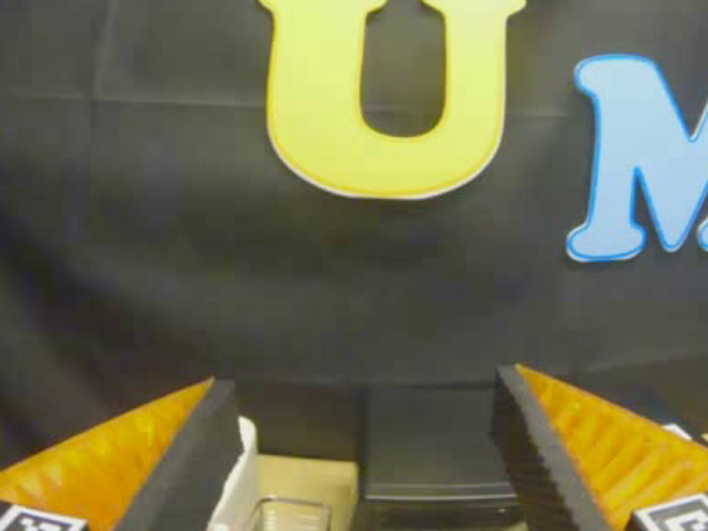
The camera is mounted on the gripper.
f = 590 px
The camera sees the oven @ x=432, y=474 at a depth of 0.484 m.
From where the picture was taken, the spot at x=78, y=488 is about 0.099 m away.
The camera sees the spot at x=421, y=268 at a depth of 0.737 m.
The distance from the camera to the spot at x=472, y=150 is 0.702 m.
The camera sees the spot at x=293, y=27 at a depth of 0.674 m.
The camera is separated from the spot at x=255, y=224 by 0.721 m.
